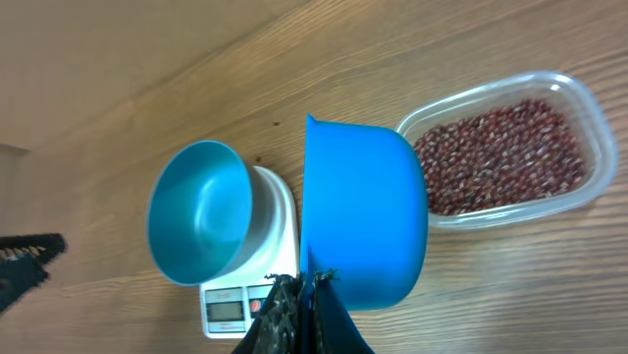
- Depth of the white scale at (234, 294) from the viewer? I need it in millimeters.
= 410
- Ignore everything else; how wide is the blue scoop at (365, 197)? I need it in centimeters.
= 4.2
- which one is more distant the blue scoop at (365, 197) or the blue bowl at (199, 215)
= blue bowl
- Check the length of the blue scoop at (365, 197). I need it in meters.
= 0.065
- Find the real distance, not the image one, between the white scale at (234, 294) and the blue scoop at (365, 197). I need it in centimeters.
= 36.1
